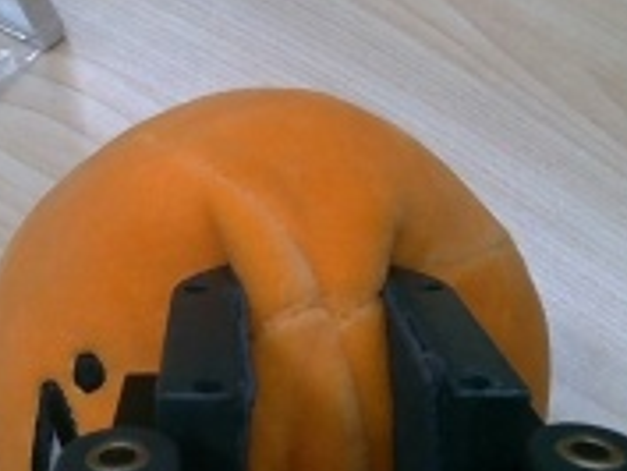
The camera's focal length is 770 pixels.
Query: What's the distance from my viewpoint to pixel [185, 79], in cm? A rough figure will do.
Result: Looks like 27 cm.
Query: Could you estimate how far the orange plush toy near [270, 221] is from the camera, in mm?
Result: Maybe 95 mm.
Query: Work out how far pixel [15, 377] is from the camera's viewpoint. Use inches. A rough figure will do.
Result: Roughly 5 in.
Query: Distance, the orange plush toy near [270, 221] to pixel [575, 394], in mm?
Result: ~171 mm
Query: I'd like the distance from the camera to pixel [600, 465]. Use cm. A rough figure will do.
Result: Around 7 cm.
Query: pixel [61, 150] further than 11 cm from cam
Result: Yep
